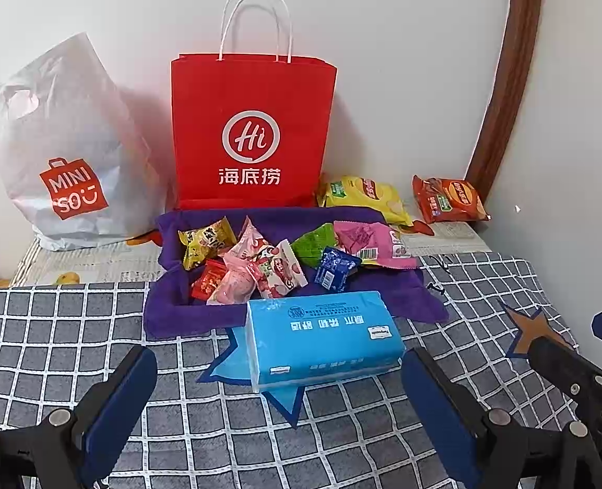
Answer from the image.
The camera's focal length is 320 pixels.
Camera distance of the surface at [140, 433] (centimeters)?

24.1 centimeters or so.

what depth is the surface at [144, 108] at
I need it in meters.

Somewhere near 0.462 meters.

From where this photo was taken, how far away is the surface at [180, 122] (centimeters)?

Roughly 40.5 centimeters.

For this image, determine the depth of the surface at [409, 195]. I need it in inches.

Its depth is about 28.5 inches.

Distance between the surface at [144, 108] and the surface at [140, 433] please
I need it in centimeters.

approx 48.0 centimeters

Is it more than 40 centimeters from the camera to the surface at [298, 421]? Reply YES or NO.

NO

